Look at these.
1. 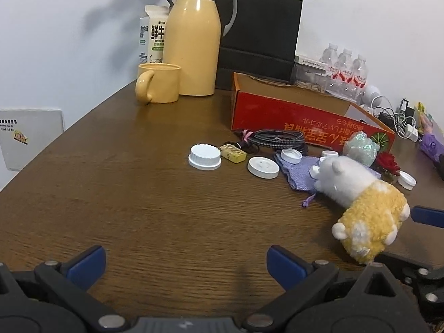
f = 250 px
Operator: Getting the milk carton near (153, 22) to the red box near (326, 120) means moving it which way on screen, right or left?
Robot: Right.
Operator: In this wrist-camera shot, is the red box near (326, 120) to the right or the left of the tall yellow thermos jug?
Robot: Right.
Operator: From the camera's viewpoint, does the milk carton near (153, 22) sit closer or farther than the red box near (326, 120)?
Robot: Farther.
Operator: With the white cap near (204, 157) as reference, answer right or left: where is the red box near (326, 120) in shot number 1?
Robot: Right.
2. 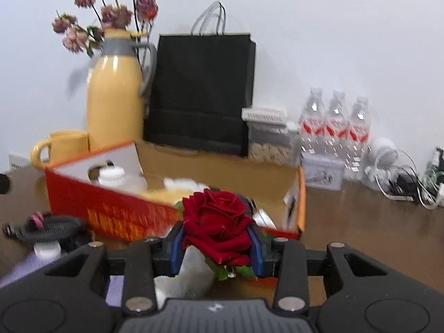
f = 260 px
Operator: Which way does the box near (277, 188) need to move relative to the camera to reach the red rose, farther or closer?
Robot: Closer.
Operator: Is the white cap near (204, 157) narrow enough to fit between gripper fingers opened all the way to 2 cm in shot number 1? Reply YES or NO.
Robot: NO.
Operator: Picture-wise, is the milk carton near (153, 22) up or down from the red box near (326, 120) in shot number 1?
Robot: Up.
